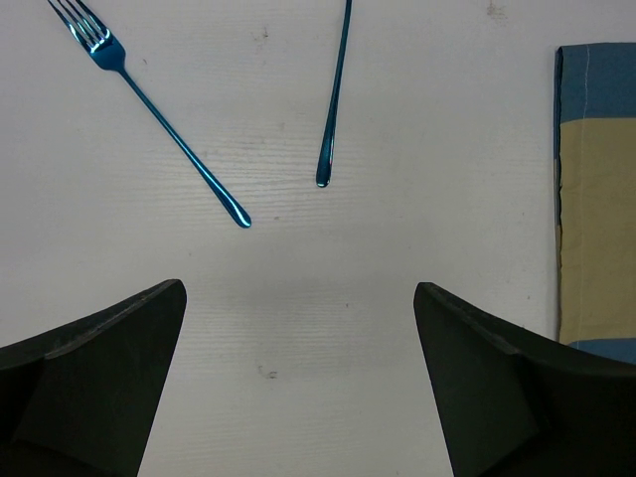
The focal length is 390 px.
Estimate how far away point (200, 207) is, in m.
0.308
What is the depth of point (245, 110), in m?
0.307
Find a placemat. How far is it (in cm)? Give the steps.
Position in the image: (596, 199)
Edge pixels: (594, 44), (594, 339)
Size in pixels = 339 - 44 = 295 px
Real size: about 25.5 cm
Distance = focal length * real size / size in pixels = 390 * 25.5 / 295 = 33.7 cm
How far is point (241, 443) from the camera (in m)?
0.322
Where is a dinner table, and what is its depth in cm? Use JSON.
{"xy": [447, 99], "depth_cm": 32.1}
